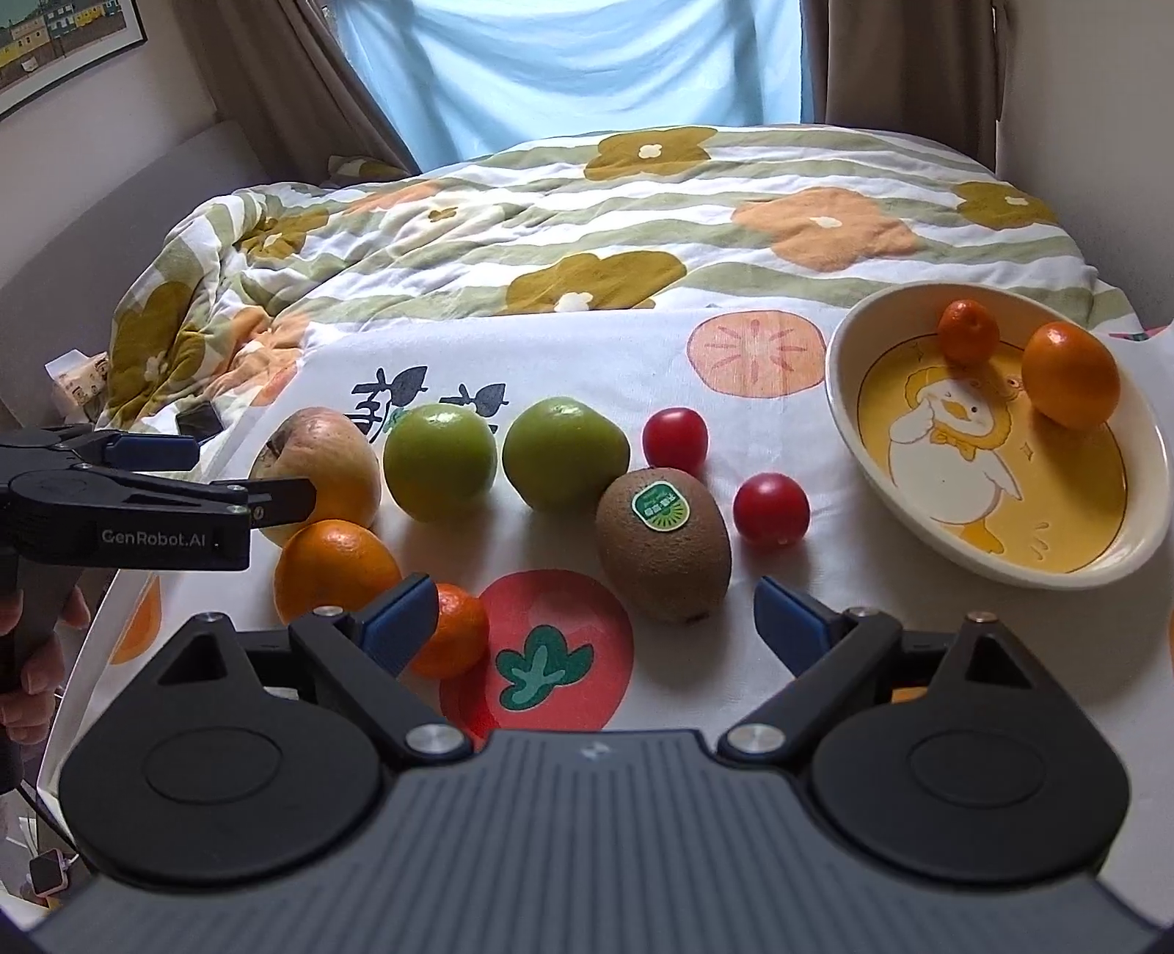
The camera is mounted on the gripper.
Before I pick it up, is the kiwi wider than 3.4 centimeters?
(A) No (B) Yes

(B) Yes

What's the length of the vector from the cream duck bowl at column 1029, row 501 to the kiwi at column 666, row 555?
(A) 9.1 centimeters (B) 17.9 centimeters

(B) 17.9 centimeters

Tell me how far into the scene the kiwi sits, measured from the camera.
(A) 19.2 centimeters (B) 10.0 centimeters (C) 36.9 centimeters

(A) 19.2 centimeters

